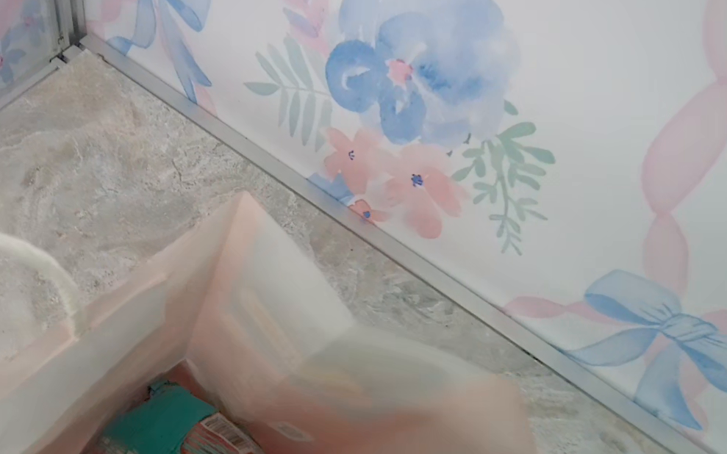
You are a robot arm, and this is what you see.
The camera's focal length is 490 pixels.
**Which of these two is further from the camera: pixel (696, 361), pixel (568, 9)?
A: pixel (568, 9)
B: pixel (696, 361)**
B

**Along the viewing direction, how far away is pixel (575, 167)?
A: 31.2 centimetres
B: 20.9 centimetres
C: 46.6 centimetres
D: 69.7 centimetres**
C

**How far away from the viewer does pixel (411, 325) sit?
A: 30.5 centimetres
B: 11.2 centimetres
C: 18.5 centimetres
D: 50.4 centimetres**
D

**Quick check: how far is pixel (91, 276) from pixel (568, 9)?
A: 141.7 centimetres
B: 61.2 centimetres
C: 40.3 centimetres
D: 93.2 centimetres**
C

